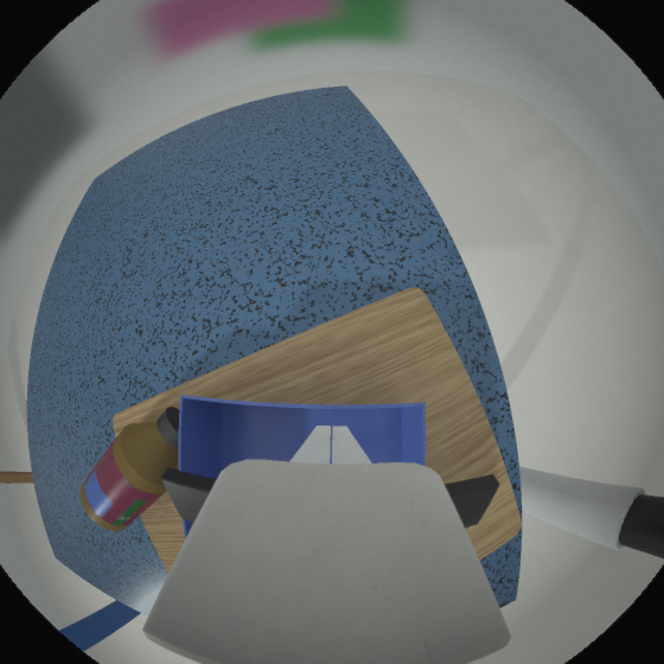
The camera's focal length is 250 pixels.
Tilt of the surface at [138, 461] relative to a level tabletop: 35°
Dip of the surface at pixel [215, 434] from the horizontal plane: 88°
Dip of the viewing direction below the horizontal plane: 72°
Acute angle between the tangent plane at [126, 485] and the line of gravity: 62°
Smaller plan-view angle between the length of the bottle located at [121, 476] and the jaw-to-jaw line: 45°
